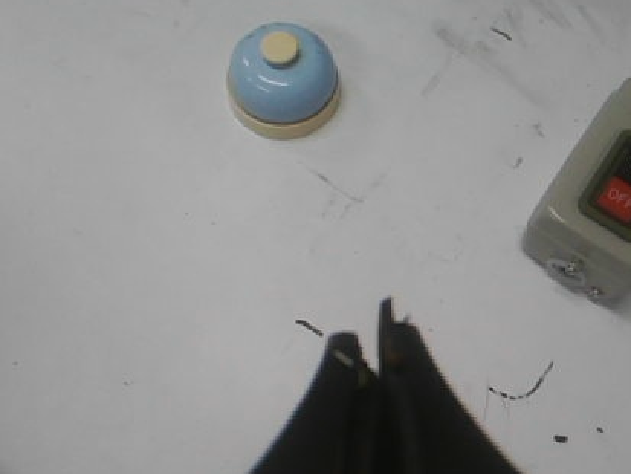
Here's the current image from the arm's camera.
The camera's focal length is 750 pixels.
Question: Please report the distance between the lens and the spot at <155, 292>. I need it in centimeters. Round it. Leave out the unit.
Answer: 38

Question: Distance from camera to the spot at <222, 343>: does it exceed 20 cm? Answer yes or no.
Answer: yes

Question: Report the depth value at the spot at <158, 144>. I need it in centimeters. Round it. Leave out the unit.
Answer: 41

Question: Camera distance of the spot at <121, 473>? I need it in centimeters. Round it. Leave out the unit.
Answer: 35

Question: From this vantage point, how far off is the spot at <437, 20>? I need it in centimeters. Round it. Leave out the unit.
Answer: 44

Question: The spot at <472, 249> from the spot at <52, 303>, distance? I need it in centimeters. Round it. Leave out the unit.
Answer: 21

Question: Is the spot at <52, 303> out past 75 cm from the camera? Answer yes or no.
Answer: no

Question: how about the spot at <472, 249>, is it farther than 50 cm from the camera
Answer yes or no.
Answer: no

